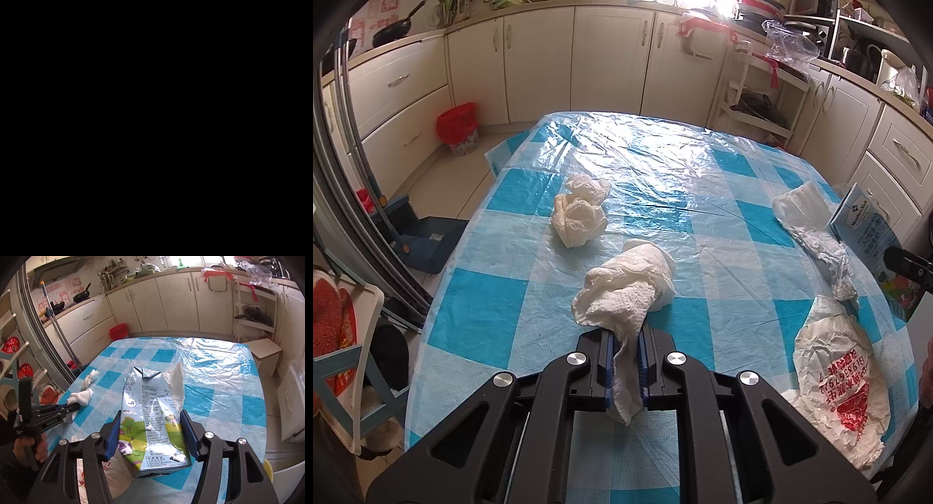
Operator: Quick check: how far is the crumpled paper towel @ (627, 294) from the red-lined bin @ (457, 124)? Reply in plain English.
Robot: The estimated distance from the red-lined bin @ (457, 124) to the crumpled paper towel @ (627, 294) is 51.6 inches.
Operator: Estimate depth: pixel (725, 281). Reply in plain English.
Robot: From where the picture was taken, pixel (725, 281) is about 6.0 inches away.
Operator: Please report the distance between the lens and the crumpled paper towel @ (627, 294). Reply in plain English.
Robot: Looking through the camera, the crumpled paper towel @ (627, 294) is about 4.2 inches away.
